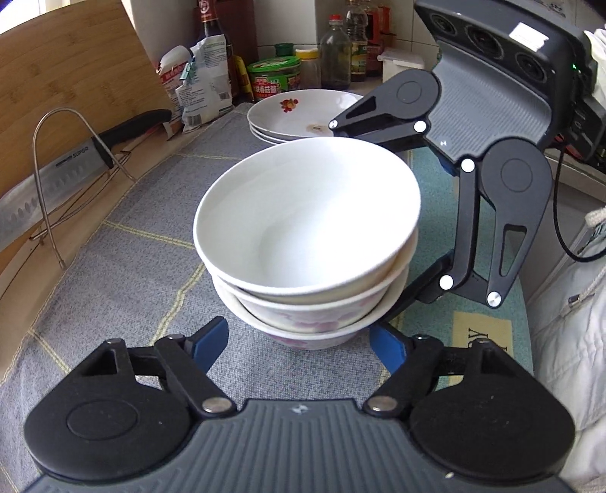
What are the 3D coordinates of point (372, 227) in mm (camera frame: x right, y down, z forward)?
(38, -14, 147)

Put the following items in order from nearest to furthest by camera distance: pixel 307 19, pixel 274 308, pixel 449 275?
pixel 274 308 → pixel 449 275 → pixel 307 19

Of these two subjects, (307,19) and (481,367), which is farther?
(307,19)

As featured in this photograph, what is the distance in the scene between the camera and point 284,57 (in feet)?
1.580

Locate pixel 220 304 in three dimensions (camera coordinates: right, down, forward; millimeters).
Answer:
(-58, 36, 197)

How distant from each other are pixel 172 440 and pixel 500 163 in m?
0.170

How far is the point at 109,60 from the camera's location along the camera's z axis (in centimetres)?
24.8

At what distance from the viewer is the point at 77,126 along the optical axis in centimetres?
22.7

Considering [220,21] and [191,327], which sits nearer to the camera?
[191,327]

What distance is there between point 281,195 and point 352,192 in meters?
0.042

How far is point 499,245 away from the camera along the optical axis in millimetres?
114

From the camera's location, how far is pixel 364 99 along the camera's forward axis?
17.4 cm

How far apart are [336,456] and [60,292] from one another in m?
0.297

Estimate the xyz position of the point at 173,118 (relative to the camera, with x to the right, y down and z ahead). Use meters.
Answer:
(-0.215, -0.229, 0.404)

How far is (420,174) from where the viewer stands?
30.2 centimetres

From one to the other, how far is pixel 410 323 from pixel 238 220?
0.435 feet

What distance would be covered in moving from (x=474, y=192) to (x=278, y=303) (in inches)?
4.38

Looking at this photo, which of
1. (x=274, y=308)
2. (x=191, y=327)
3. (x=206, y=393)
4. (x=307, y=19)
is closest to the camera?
(x=206, y=393)

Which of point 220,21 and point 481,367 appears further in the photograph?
point 220,21

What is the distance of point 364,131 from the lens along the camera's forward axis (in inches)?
7.21

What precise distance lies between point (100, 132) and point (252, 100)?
0.308m

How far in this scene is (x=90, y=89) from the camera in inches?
9.22

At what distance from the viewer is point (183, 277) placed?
8.54 inches
